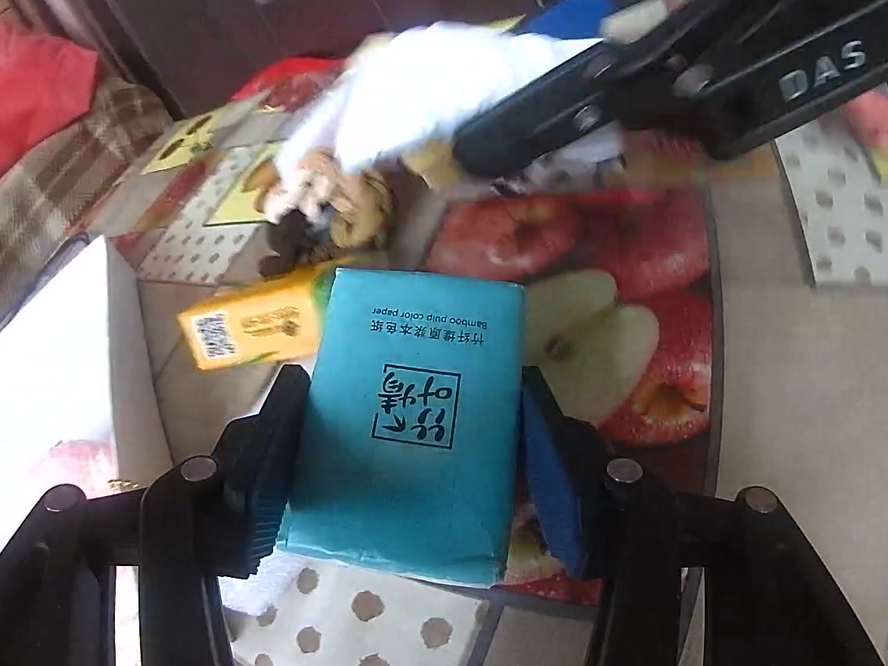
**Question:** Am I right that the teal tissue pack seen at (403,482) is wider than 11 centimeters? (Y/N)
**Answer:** N

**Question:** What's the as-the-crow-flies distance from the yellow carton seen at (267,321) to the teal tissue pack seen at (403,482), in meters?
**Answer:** About 0.081 meters apart.

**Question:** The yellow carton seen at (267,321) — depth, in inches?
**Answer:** I'd estimate 6.1 inches.

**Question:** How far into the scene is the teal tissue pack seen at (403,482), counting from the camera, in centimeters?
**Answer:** About 9.1 centimeters.

